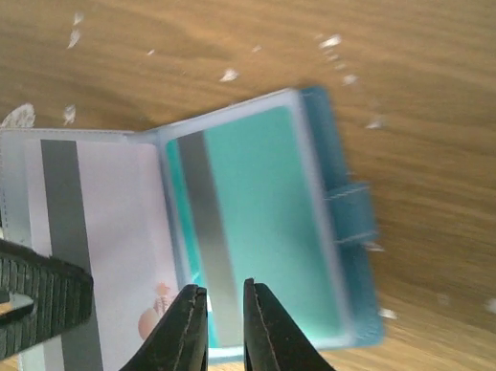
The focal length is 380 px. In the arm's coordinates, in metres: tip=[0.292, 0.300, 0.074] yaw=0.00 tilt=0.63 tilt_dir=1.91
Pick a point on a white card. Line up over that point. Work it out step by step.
White card: pixel (122, 233)
Where the gripper would land: (255, 280)
Offset right in the picture ≈ -0.044 m
Offset up in the picture ≈ 0.018 m
Picture right, in the arm's axes = (cos(yaw), sin(yaw)) = (cos(0.00), sin(0.00)) = (1.000, 0.000)
Picture up, in the arm's axes = (-sin(yaw), cos(yaw)) = (0.000, 1.000)
Move = offset right * picture right + offset up * picture up = -0.044 * (1.000, 0.000) + 0.018 * (0.000, 1.000) = (-0.044, 0.018) m
Target = tip + move = (0.292, 0.300) + (-0.044, 0.018) = (0.248, 0.318) m
Length of the move = sqrt((-0.044)^2 + 0.018^2) = 0.048 m
Lined up before moving (within 0.02 m)? 0.048 >= 0.02, so no
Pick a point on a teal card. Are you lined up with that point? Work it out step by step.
Teal card: pixel (270, 224)
Where the gripper would land: (255, 280)
Offset right in the picture ≈ 0.006 m
Offset up in the picture ≈ 0.021 m
Picture right, in the arm's axes = (cos(yaw), sin(yaw)) = (cos(0.00), sin(0.00)) = (1.000, 0.000)
Picture up, in the arm's axes = (-sin(yaw), cos(yaw)) = (0.000, 1.000)
Move = offset right * picture right + offset up * picture up = 0.006 * (1.000, 0.000) + 0.021 * (0.000, 1.000) = (0.006, 0.021) m
Target = tip + move = (0.292, 0.300) + (0.006, 0.021) = (0.298, 0.321) m
Length of the move = sqrt(0.006^2 + 0.021^2) = 0.022 m
Lined up (within 0.02 m)? 0.022 >= 0.02, so no
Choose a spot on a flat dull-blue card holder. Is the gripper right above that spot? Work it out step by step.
Flat dull-blue card holder: pixel (351, 233)
Where the gripper would land: (255, 280)
Offset right in the picture ≈ 0.035 m
Offset up in the picture ≈ 0.017 m
Picture right, in the arm's axes = (cos(yaw), sin(yaw)) = (cos(0.00), sin(0.00)) = (1.000, 0.000)
Picture up, in the arm's axes = (-sin(yaw), cos(yaw)) = (0.000, 1.000)
Move = offset right * picture right + offset up * picture up = 0.035 * (1.000, 0.000) + 0.017 * (0.000, 1.000) = (0.035, 0.017) m
Target = tip + move = (0.292, 0.300) + (0.035, 0.017) = (0.327, 0.317) m
Length of the move = sqrt(0.035^2 + 0.017^2) = 0.039 m
Lined up (within 0.02 m)? 0.039 >= 0.02, so no
